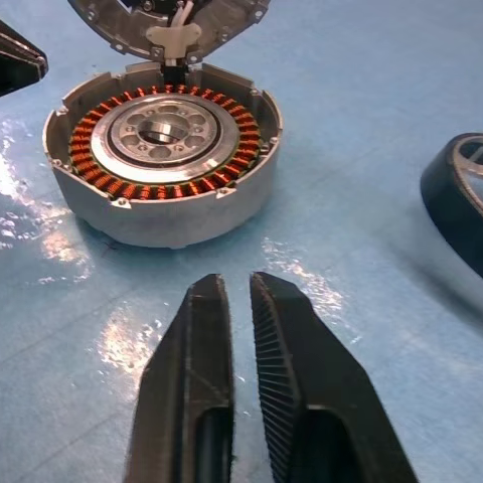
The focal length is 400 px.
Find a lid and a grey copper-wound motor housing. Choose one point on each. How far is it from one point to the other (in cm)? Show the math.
Lid: pixel (148, 29), depth ~ 17.9 cm
Grey copper-wound motor housing: pixel (161, 150), depth ~ 16.0 cm
Difference in the image plane ~ 6.0 cm
Depth difference = 17.9 - 16.0 = 1.9 cm
Distance = sqrt(difference in the image plane**2 + depth difference**2) = sqrt(6.0**2 + 1.9**2) = 6.3 cm
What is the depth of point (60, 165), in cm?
14.9
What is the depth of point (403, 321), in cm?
14.5
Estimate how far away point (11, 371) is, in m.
0.14
